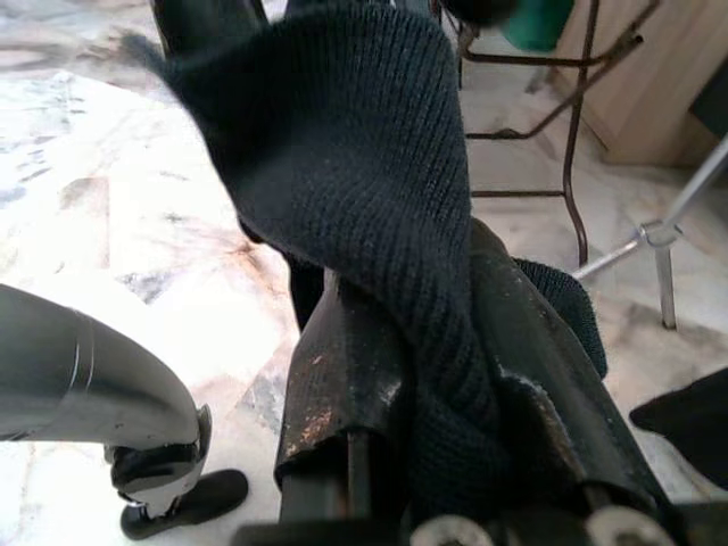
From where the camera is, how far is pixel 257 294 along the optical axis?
1.00m

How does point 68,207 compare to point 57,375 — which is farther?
point 68,207

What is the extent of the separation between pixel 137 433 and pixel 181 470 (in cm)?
8.8

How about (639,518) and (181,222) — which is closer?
(639,518)

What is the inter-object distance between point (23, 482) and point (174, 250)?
20.22 inches

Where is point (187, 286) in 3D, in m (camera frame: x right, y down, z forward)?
(-0.388, 0.036, 0.994)

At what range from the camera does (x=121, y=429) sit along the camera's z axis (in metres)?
0.38

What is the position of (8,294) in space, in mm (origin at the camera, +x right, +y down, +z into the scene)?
(-237, 16, 301)

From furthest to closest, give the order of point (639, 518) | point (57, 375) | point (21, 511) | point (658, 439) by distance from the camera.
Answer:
point (658, 439), point (21, 511), point (57, 375), point (639, 518)

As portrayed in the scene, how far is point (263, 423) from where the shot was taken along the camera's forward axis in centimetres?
82.1

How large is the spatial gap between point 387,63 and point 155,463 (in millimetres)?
479

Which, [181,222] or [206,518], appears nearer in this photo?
[206,518]

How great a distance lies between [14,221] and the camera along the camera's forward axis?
105.5 centimetres

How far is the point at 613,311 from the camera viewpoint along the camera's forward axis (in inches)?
42.27

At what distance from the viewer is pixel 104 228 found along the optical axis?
42.13 inches

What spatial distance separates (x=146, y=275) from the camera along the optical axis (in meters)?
1.00

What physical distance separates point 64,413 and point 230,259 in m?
0.74

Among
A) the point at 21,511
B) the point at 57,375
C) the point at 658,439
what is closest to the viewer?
the point at 57,375

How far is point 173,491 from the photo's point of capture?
50.3cm

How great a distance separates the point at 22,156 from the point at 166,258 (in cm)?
56.5

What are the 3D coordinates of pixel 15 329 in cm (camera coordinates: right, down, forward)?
(-22.3, 3.8, 28.9)

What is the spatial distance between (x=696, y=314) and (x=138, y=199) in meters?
1.40

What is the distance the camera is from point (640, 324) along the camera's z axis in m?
1.06
